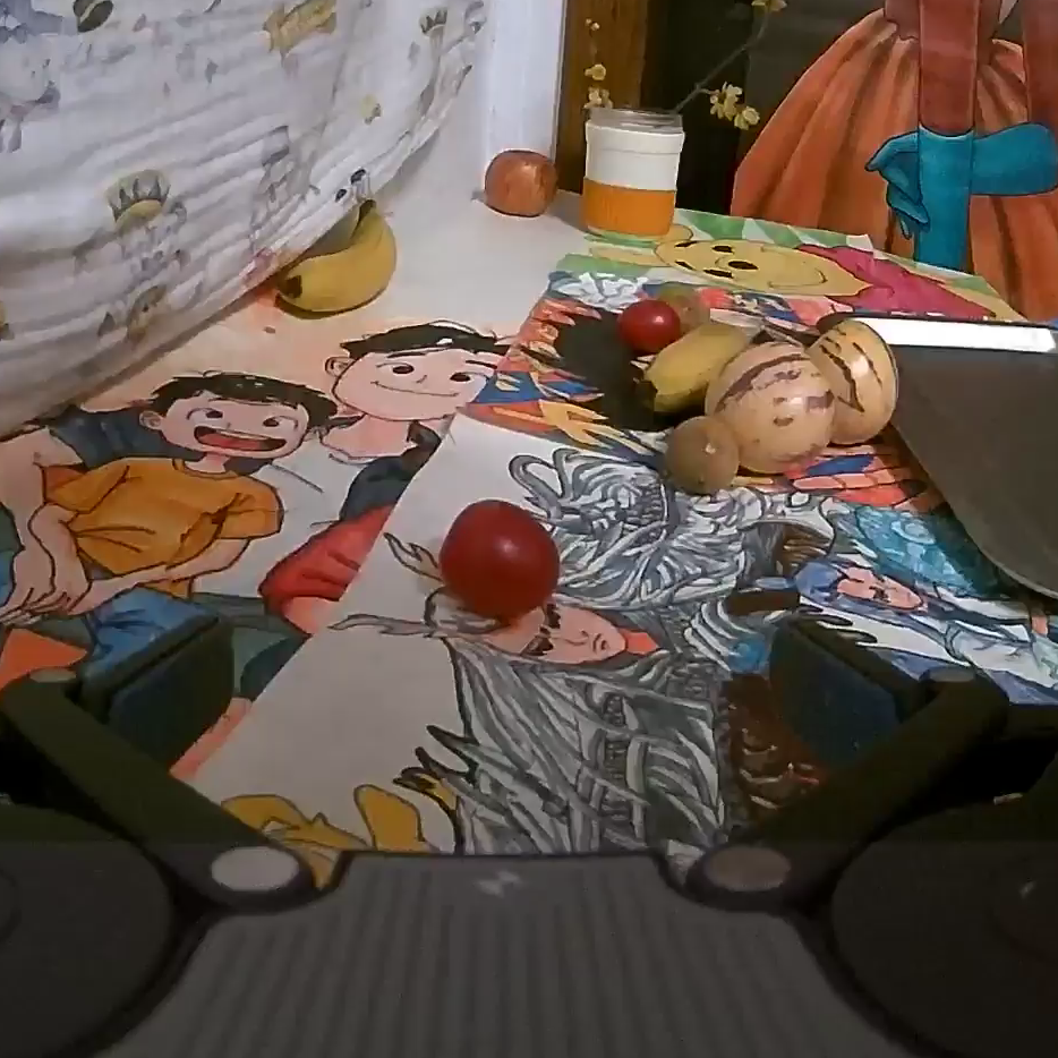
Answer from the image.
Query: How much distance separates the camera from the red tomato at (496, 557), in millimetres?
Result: approximately 218 millimetres
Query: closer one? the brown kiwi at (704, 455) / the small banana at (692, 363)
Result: the brown kiwi
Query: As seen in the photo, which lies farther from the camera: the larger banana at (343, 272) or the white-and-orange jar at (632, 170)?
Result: the white-and-orange jar
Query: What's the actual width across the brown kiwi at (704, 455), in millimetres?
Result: approximately 27 millimetres
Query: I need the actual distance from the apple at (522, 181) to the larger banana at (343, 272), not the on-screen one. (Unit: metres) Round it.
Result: approximately 0.31 metres
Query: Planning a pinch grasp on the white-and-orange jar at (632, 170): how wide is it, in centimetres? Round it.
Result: approximately 8 centimetres
